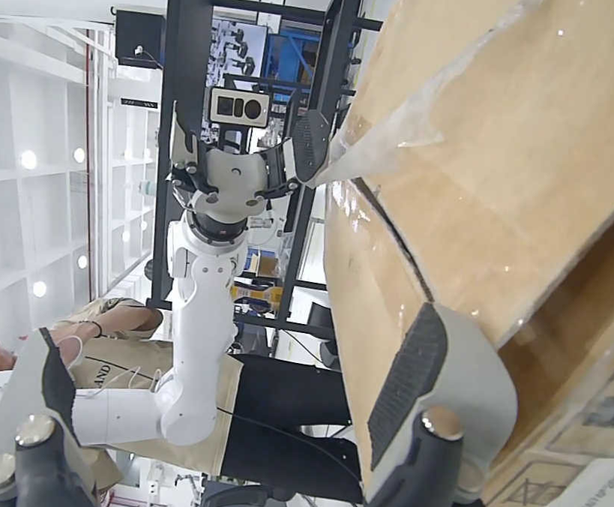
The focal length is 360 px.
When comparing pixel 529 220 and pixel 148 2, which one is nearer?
pixel 529 220

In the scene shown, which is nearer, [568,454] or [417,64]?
[568,454]

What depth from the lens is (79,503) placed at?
0.183 ft

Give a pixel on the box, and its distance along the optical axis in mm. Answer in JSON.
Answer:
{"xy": [563, 195], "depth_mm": 93}

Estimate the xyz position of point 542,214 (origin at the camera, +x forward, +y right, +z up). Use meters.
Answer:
(0.098, 0.057, 0.009)

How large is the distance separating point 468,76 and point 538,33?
0.031 metres

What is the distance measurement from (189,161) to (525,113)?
0.778 feet

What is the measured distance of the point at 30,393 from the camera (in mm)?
75

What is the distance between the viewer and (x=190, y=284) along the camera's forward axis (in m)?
0.449

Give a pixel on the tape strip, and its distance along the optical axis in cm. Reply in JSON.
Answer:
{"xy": [412, 116], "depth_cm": 18.3}

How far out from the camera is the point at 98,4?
130.64 inches

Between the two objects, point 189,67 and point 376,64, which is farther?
point 189,67

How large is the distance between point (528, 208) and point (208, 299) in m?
0.408

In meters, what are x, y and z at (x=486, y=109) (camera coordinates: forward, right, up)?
(0.134, 0.059, 0.047)

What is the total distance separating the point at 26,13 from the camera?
3.251 meters

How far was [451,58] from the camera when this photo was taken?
0.536 ft

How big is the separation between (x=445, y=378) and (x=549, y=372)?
0.139 feet

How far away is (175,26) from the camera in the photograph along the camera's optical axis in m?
0.755

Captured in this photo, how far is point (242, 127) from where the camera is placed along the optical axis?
394mm
